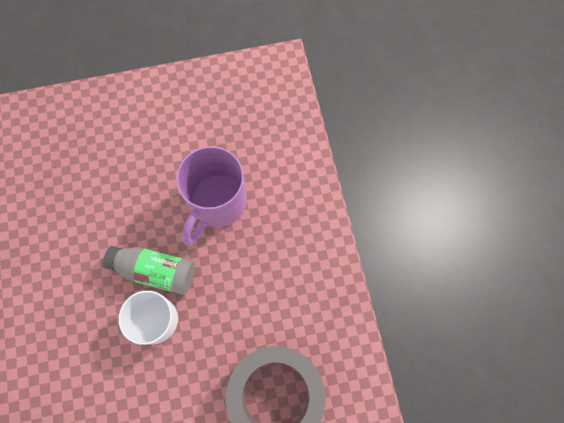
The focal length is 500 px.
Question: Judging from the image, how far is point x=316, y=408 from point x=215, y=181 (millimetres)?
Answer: 318

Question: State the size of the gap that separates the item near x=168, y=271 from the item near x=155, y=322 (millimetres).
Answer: 8

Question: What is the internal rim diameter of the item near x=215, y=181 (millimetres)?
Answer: 76

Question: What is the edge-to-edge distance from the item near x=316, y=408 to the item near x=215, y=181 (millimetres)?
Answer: 151

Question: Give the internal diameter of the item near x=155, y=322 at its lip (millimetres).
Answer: 59

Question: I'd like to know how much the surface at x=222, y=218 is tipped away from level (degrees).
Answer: 88

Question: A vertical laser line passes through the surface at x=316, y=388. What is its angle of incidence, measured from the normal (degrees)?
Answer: 0

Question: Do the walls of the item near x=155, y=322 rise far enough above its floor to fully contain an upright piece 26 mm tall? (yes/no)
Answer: Yes

